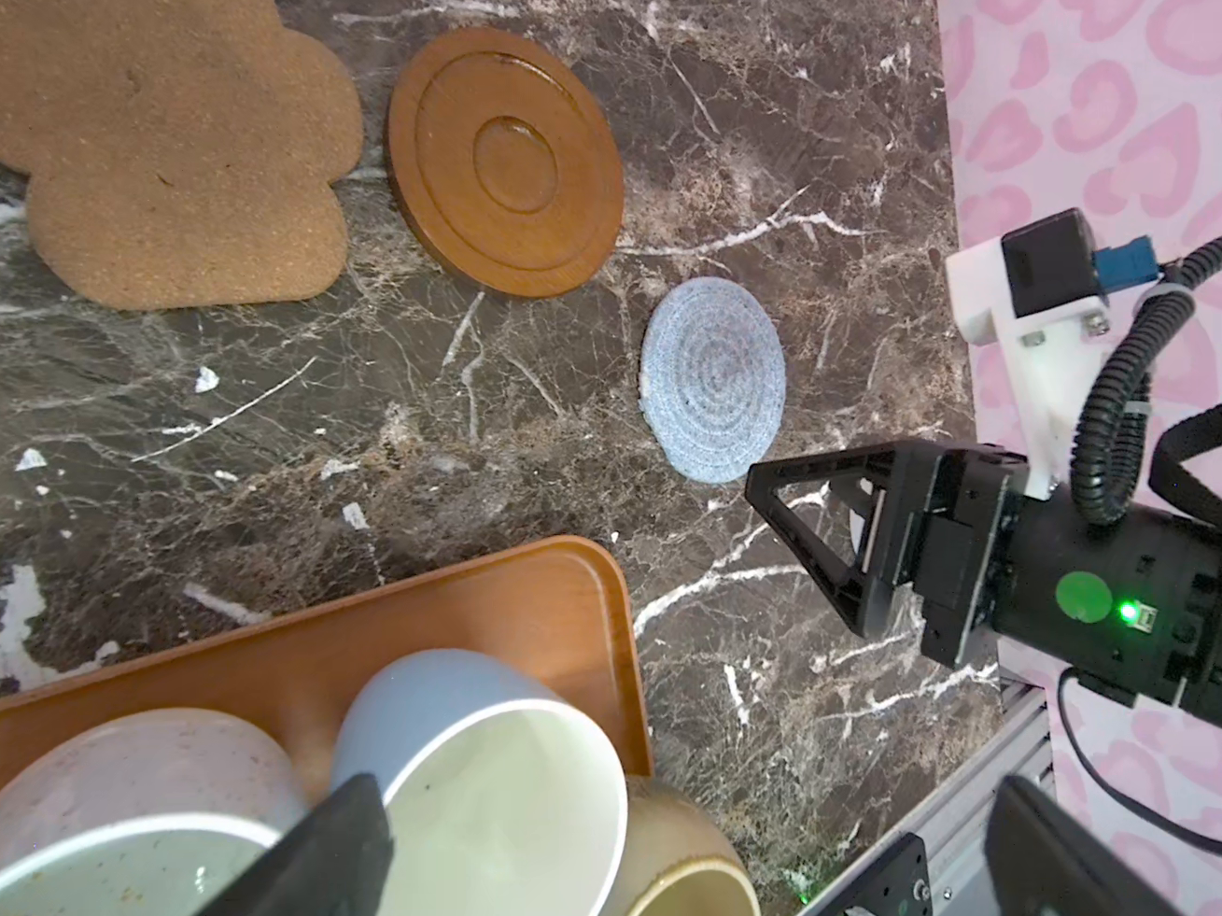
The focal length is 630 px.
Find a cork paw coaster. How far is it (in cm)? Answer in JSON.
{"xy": [137, 106], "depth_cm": 21.0}
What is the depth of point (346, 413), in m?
0.253
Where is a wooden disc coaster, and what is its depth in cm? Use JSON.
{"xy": [506, 161], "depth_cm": 28.4}
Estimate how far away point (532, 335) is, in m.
0.299
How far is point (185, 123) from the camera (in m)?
0.218
